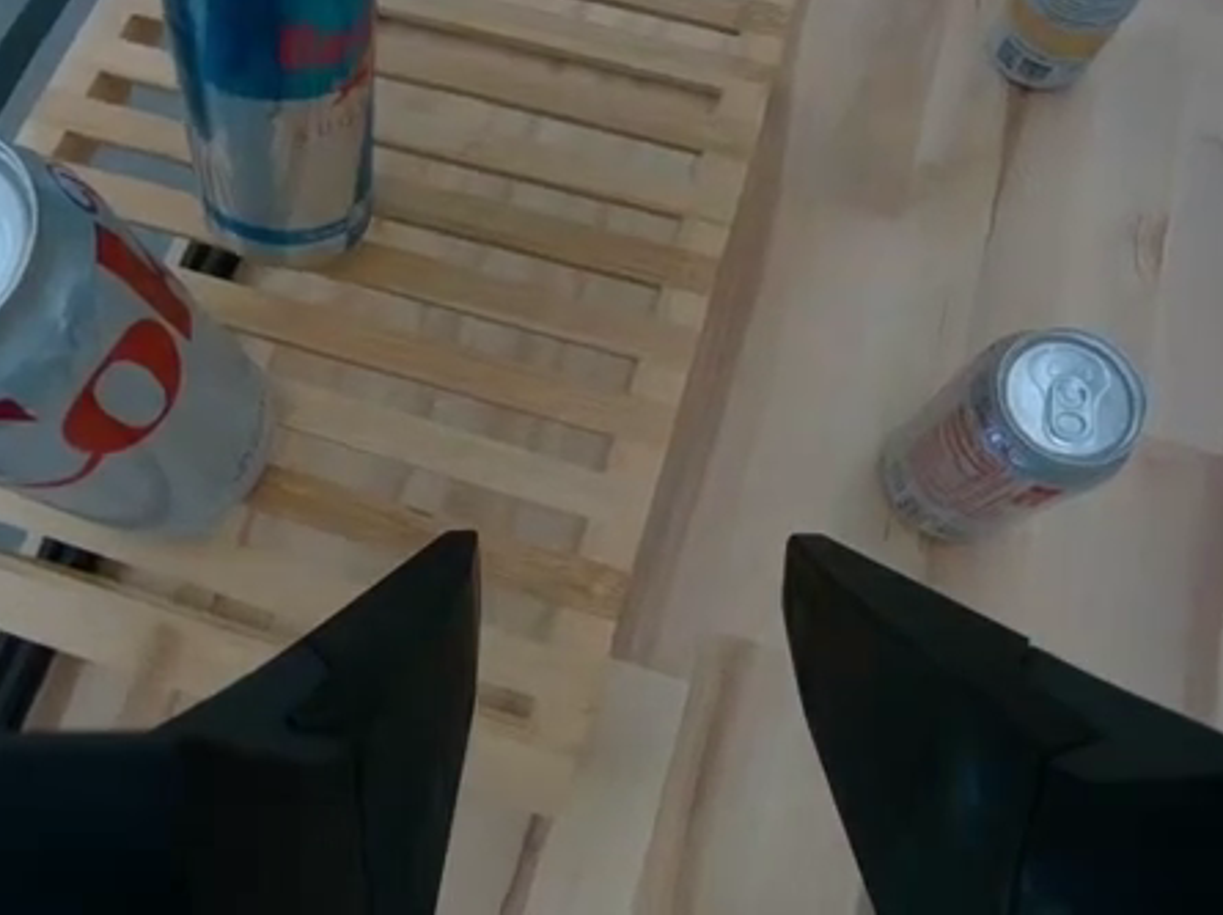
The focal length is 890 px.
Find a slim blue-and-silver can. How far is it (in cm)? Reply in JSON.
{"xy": [265, 92], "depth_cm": 22.2}
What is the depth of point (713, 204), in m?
0.301
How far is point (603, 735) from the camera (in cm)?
40.7
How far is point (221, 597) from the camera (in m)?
0.264
